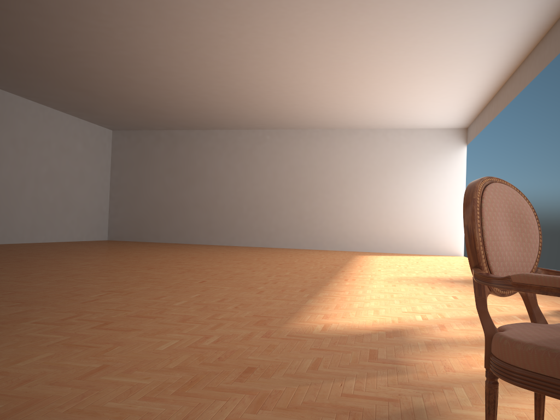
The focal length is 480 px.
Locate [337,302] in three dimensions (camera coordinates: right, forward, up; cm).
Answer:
(57, 480, -85)

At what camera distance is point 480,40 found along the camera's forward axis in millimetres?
8209

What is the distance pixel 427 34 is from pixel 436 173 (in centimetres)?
783

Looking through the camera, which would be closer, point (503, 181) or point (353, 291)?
point (503, 181)

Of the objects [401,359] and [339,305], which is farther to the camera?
[339,305]

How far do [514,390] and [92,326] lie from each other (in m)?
2.60

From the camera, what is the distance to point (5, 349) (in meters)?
2.66

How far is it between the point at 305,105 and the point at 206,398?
11.7m

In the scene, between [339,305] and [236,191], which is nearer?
[339,305]

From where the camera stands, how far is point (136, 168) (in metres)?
17.4

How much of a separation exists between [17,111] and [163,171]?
5.21 m

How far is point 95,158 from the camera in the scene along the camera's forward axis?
1674 centimetres

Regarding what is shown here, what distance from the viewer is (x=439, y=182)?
1527cm

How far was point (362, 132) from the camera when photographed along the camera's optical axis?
1581 centimetres

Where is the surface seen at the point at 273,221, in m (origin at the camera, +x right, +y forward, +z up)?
(-0.23, 16.34, -0.18)

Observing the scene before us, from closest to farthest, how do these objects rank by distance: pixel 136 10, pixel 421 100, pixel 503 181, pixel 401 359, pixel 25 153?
pixel 503 181, pixel 401 359, pixel 136 10, pixel 421 100, pixel 25 153

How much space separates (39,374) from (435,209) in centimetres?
1436

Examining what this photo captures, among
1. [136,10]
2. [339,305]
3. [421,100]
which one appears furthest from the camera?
[421,100]

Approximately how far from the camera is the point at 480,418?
1.91m

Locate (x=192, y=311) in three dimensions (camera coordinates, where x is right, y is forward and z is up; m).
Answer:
(-0.72, 3.98, -0.79)

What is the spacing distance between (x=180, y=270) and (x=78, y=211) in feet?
32.5

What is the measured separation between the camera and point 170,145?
1720cm

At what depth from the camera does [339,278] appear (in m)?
7.13
